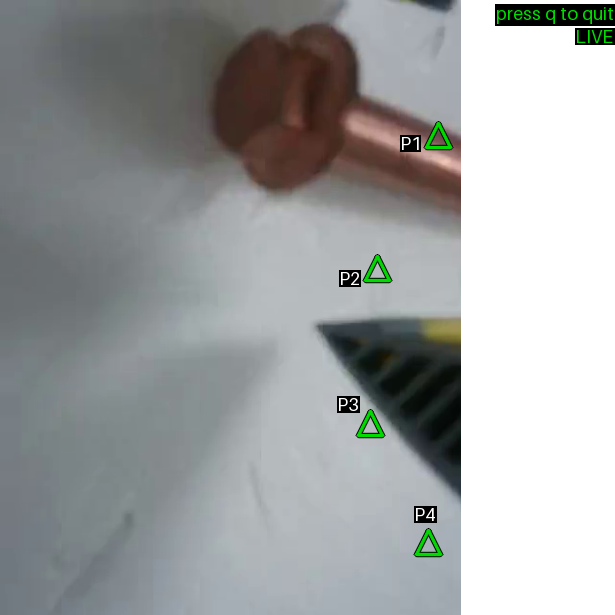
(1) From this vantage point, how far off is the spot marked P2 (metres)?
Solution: 0.115 m.
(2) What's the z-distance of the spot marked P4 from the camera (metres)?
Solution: 0.101 m.
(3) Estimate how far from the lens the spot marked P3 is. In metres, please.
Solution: 0.110 m.
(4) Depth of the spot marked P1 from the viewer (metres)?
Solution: 0.097 m.
